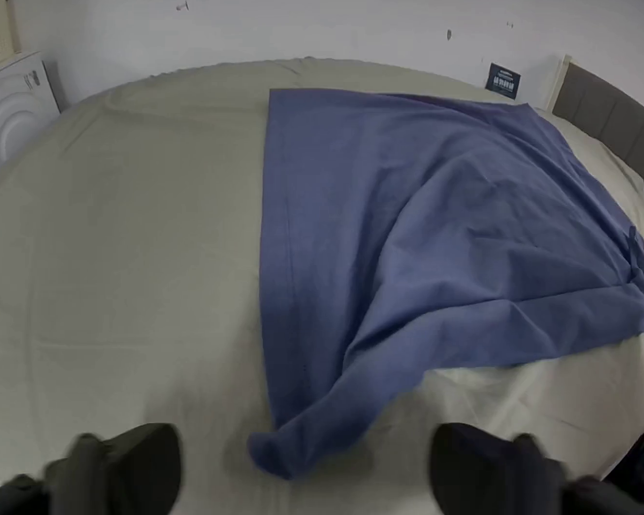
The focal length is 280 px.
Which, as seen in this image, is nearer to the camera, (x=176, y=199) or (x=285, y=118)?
(x=176, y=199)

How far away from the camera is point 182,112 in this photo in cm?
37.1

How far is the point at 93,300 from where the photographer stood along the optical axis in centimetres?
14.5

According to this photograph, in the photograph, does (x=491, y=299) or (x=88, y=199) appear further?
(x=88, y=199)

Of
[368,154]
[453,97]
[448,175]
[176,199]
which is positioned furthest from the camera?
[453,97]

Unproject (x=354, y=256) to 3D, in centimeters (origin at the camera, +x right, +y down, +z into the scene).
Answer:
(2.1, -0.1, 18.0)

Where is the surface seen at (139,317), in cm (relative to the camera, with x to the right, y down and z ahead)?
(-11.1, 3.4, 14.1)

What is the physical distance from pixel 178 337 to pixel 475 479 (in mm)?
152

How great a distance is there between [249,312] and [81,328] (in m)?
0.119

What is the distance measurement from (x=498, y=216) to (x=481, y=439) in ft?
0.720

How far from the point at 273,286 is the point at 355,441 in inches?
3.86

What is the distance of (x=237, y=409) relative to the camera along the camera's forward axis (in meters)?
0.114

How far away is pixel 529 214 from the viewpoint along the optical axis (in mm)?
238

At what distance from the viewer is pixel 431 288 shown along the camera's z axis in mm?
156

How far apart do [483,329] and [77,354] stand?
249 mm

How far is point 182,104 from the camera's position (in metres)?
0.402

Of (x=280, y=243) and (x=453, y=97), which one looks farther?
(x=453, y=97)

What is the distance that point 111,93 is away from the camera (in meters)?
0.621

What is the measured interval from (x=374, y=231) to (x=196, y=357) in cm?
14.5

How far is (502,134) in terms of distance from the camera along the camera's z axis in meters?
0.385

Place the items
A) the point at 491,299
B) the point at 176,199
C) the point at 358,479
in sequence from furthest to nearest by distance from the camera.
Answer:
1. the point at 176,199
2. the point at 491,299
3. the point at 358,479

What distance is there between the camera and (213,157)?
0.863 feet

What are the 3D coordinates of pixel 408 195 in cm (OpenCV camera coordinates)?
(7.5, -5.5, 23.0)
